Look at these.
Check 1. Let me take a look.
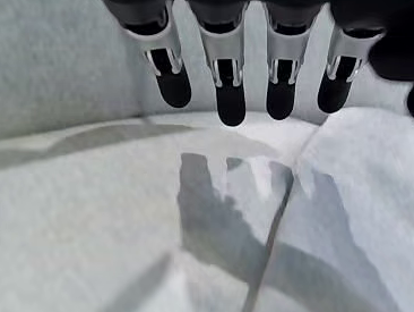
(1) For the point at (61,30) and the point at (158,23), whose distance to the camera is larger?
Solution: point at (61,30)
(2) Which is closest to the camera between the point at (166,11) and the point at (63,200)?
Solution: point at (166,11)
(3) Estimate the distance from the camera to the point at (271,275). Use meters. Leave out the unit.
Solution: 0.126
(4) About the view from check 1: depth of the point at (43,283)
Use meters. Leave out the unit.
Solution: 0.119
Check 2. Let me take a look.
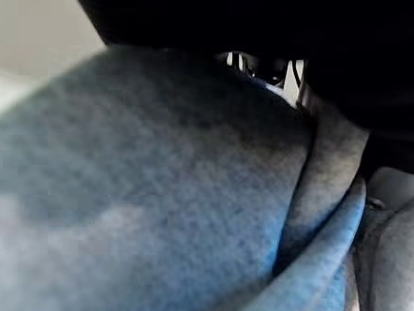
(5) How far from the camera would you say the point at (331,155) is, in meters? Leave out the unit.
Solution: 0.092
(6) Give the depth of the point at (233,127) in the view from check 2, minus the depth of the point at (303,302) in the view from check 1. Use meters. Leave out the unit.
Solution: -0.026
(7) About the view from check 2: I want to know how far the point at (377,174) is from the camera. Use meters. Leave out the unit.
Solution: 0.090
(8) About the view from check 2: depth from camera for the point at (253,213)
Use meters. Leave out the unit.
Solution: 0.091
